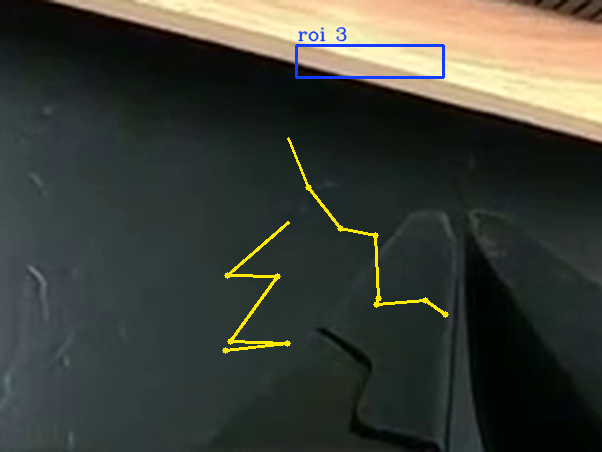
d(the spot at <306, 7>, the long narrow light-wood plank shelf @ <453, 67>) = 4.9 cm.
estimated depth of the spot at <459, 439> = 30.8 cm.
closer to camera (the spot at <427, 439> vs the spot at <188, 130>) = The spot at <427, 439>.
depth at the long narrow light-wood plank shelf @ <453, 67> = 28.9 cm.
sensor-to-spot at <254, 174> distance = 31.4 cm.
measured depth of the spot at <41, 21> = 31.3 cm.
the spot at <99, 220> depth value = 29.5 cm.
